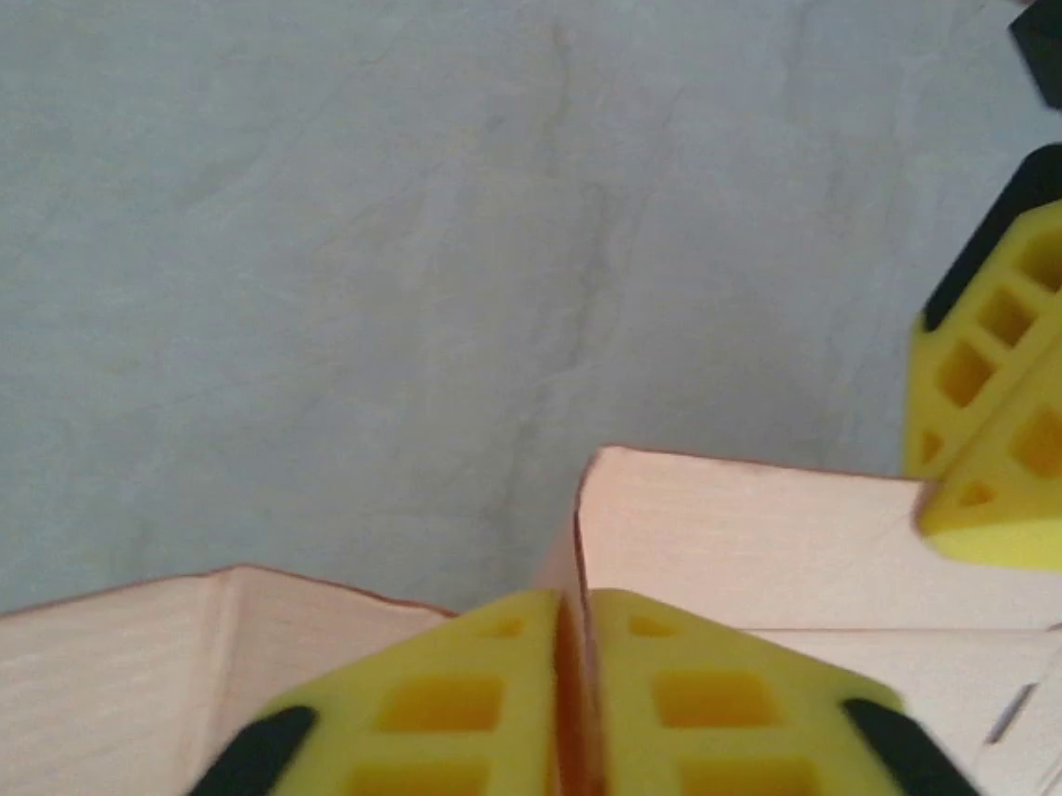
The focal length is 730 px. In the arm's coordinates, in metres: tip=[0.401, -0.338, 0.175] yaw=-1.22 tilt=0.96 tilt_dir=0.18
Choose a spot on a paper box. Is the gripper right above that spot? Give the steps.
Paper box: at (767, 536)
Where the gripper would land: (459, 693)
Gap right in the picture ≈ 0.036 m
Gap up in the picture ≈ 0.018 m
Picture right, in the arm's axes = (cos(yaw), sin(yaw)) = (cos(-1.22), sin(-1.22)) = (0.344, -0.939)
Picture up, in the arm's axes = (-sin(yaw), cos(yaw)) = (0.939, 0.344)
Move = gap right × picture right + gap up × picture up = 0.036 × (0.344, -0.939) + 0.018 × (0.939, 0.344) = (0.029, -0.028) m
New position = tip + move = (0.401, -0.338) + (0.029, -0.028) = (0.430, -0.366) m
Length of the move = √(0.029² + (-0.028)²) = 0.040 m
Lined up (within 0.02 m)? 0.040 ≥ 0.02, so no
